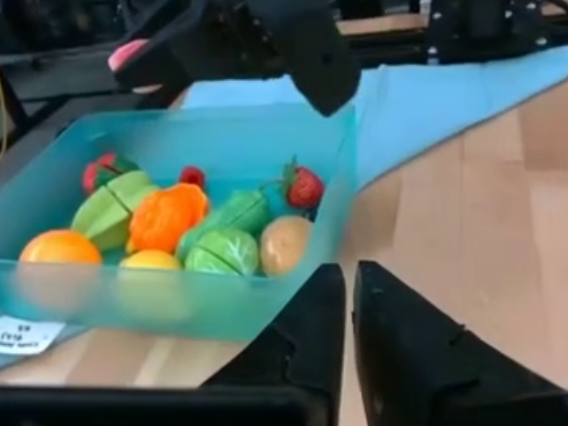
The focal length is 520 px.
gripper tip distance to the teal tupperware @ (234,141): 35.1 centimetres.
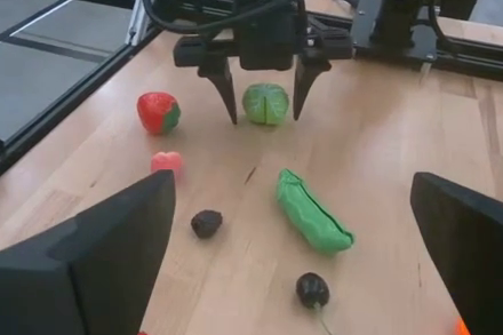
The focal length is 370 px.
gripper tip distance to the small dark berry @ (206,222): 21.6 centimetres.
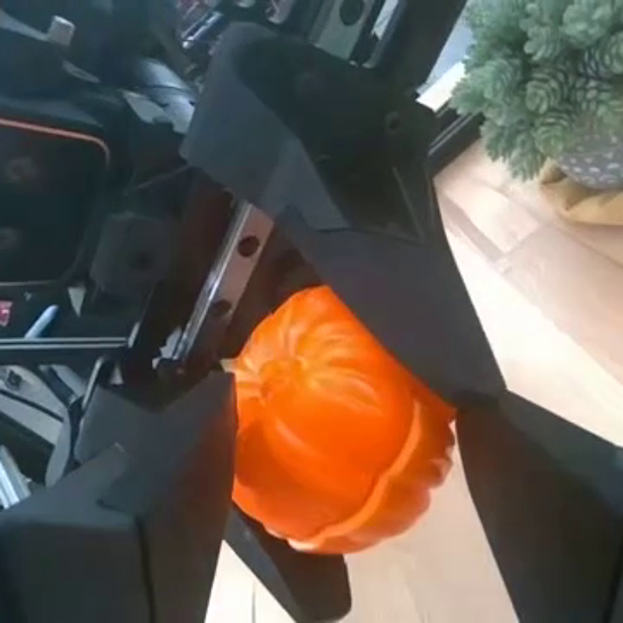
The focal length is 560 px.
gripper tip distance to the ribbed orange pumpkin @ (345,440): 1.0 centimetres.
